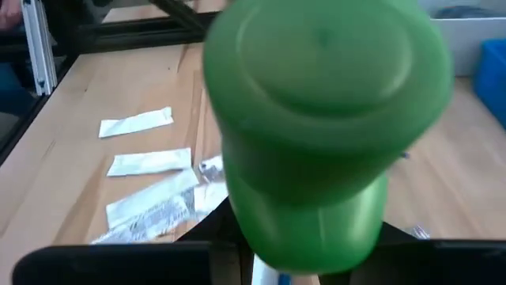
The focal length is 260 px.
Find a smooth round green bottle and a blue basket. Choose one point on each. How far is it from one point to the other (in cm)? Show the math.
Smooth round green bottle: pixel (329, 75), depth: about 4.5 cm
Blue basket: pixel (491, 74), depth: about 28.7 cm
Gap across the image: about 26.0 cm
Depth gap = 28.7 - 4.5 = 24.2 cm
Distance = sqrt(gap across the image^2 + depth gap^2) = sqrt(26.0^2 + 24.2^2) = 35.5 cm
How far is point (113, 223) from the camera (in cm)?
23.8
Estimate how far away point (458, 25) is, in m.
0.29
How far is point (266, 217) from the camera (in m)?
0.06
